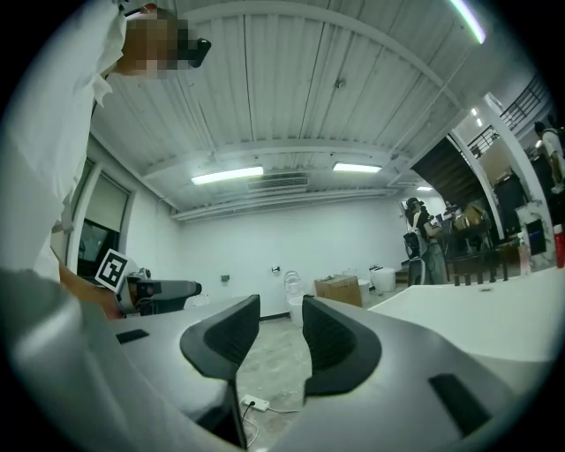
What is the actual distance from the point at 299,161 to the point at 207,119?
1682 millimetres

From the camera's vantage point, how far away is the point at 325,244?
313.2cm

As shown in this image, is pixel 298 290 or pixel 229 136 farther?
pixel 298 290

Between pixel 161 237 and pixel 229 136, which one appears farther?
pixel 161 237

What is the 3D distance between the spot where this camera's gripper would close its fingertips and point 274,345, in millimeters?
2149

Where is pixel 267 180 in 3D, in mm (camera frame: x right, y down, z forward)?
(-297, -974, 2500)

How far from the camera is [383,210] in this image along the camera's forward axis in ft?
11.652

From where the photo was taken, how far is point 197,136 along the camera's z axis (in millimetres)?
1476

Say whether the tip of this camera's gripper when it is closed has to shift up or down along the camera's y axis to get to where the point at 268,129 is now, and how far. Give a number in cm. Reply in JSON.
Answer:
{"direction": "up", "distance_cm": 150.7}

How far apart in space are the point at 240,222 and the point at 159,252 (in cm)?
188.2

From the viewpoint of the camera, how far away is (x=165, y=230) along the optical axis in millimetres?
2358

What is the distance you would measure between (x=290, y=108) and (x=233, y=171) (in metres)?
1.212

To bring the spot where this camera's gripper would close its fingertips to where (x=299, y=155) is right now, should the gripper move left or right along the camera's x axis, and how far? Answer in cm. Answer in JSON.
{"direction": "right", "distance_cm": 32.4}

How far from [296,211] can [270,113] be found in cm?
220.9

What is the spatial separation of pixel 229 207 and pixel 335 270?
286.0 cm

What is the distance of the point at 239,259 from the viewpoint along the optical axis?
289.1cm

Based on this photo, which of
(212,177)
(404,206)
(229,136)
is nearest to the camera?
(229,136)

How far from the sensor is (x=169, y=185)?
2.160m

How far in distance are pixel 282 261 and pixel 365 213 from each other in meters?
2.722

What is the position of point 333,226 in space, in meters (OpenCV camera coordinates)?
(1.296, -0.101, 3.265)

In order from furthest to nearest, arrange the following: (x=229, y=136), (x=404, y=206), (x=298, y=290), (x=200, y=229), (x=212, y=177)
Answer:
(x=404, y=206), (x=200, y=229), (x=298, y=290), (x=212, y=177), (x=229, y=136)

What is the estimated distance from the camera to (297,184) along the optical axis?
2.686m

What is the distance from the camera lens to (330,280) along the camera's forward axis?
7.921 feet

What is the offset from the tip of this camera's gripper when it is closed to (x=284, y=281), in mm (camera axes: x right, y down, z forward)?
(57, 989, 2533)

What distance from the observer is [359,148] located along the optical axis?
195.7cm

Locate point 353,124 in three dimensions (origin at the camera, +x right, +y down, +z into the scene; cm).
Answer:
(113.0, -168.9, 163.4)

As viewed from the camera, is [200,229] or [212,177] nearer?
[212,177]
